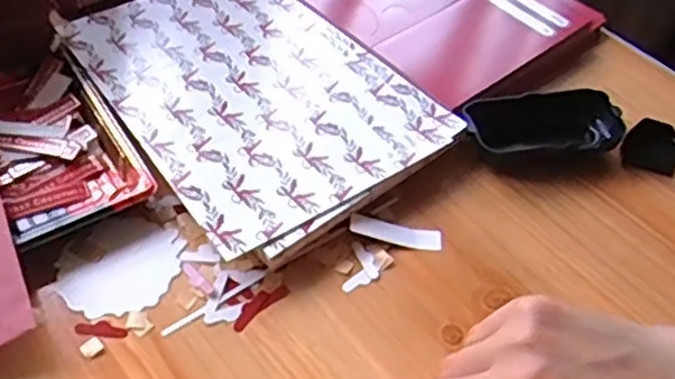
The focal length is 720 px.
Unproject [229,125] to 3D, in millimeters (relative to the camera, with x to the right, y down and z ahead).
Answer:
(-73, -44, 485)

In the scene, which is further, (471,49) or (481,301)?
(471,49)

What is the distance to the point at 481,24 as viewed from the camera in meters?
0.59

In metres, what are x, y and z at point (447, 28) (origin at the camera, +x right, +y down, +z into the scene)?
(0.094, -0.136, 0.600)

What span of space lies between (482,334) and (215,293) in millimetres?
166

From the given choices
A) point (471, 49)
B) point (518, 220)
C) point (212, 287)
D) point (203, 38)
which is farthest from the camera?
point (471, 49)

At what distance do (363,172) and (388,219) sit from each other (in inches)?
1.36

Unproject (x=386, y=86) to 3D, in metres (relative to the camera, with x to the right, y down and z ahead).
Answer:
(0.036, -0.075, 0.520)

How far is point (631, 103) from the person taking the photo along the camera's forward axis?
0.56m

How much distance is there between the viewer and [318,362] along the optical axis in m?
0.40

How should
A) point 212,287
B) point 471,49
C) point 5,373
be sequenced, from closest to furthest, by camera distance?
point 5,373 < point 212,287 < point 471,49

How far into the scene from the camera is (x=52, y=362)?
15.46 inches

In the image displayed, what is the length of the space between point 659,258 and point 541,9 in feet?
0.79

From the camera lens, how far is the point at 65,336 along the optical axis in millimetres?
403

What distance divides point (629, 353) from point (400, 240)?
0.17 m

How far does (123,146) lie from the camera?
1.534 feet

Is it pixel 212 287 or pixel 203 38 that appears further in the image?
pixel 203 38

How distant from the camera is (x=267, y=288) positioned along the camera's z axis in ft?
1.40

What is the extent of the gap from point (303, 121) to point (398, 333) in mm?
160

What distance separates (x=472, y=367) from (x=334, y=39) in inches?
12.04

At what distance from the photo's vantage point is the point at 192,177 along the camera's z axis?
1.476 ft

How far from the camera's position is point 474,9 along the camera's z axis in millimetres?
592
